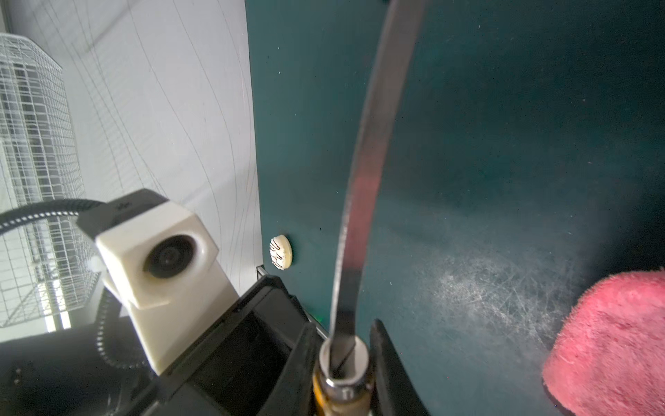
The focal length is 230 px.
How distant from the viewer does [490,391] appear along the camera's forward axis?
0.706 feet

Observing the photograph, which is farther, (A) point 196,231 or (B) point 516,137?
(B) point 516,137

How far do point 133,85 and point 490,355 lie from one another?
739 mm

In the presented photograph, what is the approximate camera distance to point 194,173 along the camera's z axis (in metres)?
0.583

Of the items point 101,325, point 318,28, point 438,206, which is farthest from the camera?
point 318,28

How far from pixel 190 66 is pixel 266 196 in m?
0.337

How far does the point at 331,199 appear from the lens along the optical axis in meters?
0.371

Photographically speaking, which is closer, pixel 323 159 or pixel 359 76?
pixel 359 76

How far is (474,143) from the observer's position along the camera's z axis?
0.205 metres

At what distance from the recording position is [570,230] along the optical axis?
0.538 ft

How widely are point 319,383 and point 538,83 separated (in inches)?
8.76

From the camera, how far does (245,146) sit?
64.5 cm

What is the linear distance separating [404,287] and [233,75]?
63.6cm

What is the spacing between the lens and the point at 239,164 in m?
0.648

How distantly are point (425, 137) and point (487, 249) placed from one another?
114mm

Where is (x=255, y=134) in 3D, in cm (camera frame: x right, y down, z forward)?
(-21.0, -16.1, 58.9)

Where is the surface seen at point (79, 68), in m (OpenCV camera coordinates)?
(-0.500, -0.242, 0.449)

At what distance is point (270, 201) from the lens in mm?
557

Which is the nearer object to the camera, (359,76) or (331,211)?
(359,76)

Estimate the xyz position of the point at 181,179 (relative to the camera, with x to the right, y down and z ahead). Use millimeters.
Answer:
(-384, -54, 567)

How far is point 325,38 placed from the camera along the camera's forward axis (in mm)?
345

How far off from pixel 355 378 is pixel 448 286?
20.2 centimetres

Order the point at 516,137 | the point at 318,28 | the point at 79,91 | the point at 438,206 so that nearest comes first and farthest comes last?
the point at 516,137 → the point at 438,206 → the point at 318,28 → the point at 79,91
